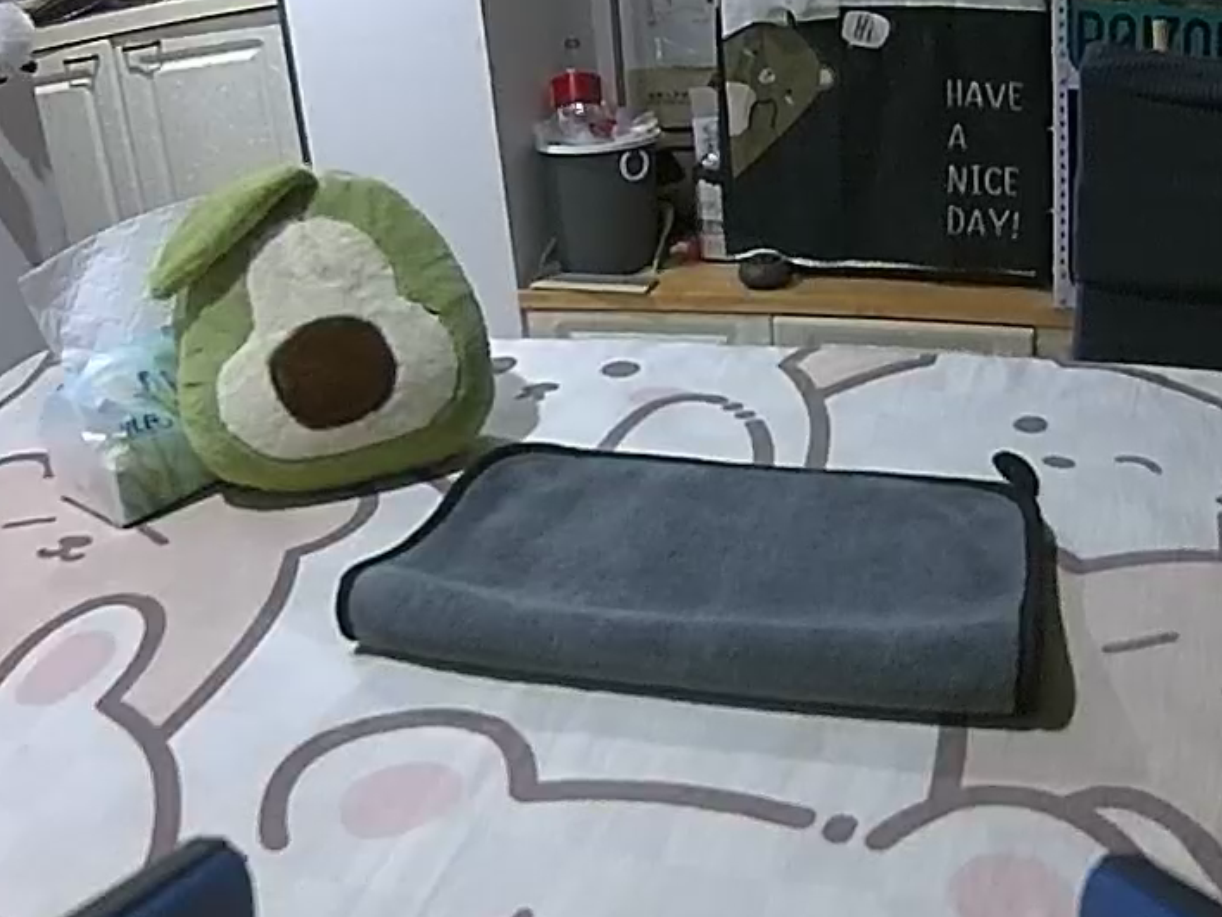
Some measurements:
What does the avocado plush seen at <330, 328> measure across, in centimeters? The avocado plush seen at <330, 328>: about 17.1 centimeters.
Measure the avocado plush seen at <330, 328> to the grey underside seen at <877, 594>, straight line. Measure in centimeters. Somewhere around 32.9 centimeters.
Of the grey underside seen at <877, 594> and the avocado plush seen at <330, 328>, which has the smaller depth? The grey underside is nearer the lens.
